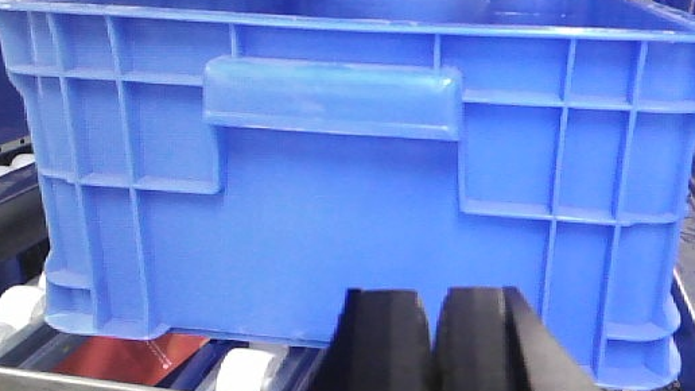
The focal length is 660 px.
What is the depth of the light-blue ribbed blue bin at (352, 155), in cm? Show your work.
True size ≈ 28.6 cm
Endpoints: (30, 123), (688, 190)
Apparent size = √((688 − 30)² + (190 − 123)²) = 661 px
Distance = focal length × true size / apparent size = 660 × 28.6 / 661 = 28.6 cm
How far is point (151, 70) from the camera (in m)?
0.276
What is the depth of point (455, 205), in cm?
28.3
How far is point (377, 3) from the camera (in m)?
0.651
